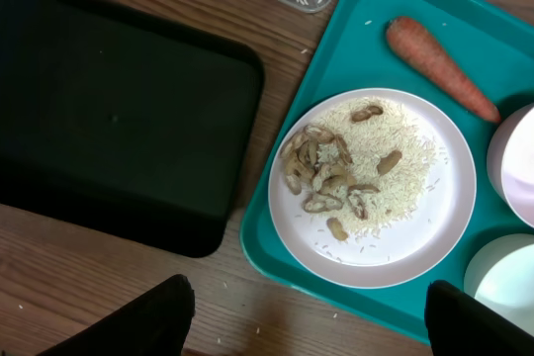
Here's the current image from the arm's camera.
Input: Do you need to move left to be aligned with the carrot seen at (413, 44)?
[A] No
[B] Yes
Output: [A] No
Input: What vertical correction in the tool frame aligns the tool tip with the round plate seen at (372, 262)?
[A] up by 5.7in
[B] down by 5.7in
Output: [B] down by 5.7in
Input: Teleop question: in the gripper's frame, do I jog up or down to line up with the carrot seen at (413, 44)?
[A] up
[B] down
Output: [A] up
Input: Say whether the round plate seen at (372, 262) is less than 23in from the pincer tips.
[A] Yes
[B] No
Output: [A] Yes
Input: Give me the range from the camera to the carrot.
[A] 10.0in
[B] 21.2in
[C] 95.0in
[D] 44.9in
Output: [A] 10.0in
